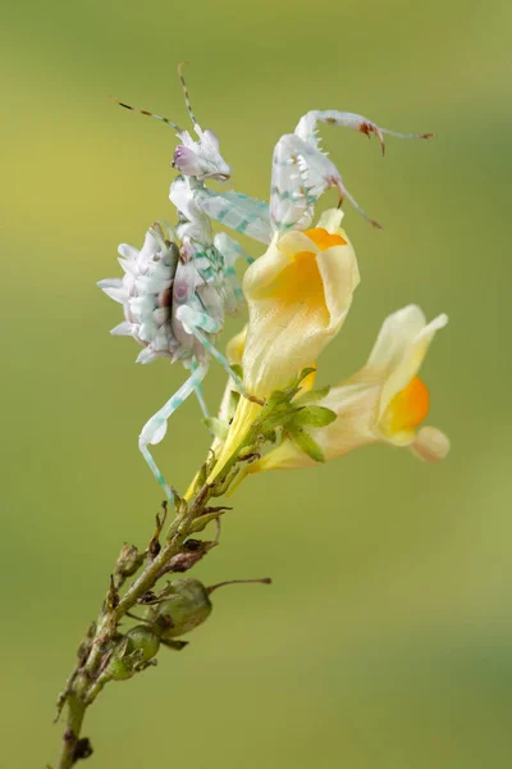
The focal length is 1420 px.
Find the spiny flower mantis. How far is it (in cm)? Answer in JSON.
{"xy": [219, 253], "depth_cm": 14.2}
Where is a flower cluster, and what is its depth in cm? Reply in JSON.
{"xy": [296, 342], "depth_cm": 13.1}
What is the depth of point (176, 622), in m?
0.125
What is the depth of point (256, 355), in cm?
13.4
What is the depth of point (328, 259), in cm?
12.6
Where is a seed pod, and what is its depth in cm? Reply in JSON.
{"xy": [181, 609], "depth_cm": 12.6}
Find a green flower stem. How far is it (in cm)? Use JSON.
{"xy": [161, 565], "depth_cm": 12.3}
